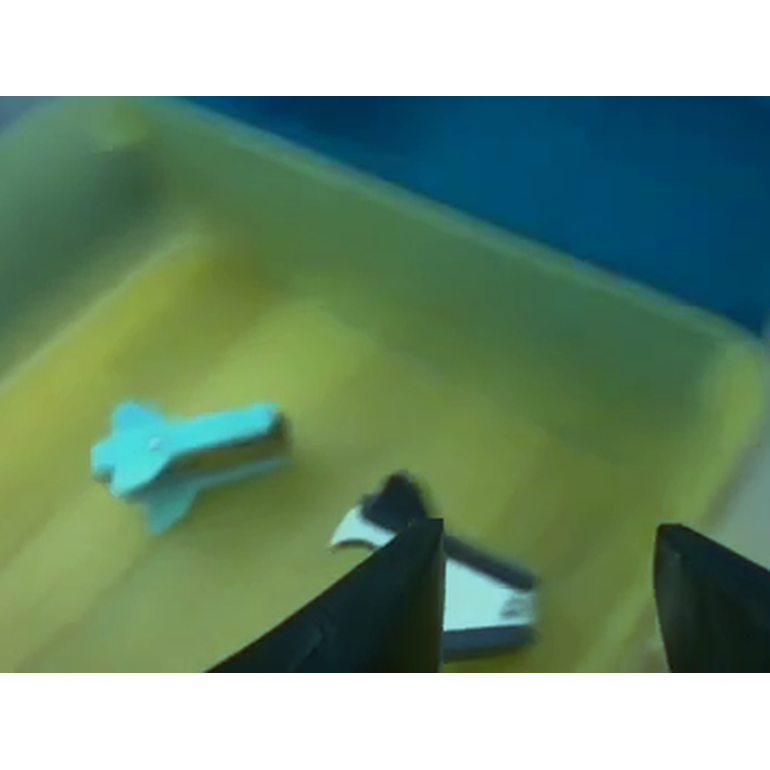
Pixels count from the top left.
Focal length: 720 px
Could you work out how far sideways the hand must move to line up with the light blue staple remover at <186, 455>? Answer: left: 3.8 inches
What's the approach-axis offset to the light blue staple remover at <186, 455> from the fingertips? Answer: approx. 3.8 inches
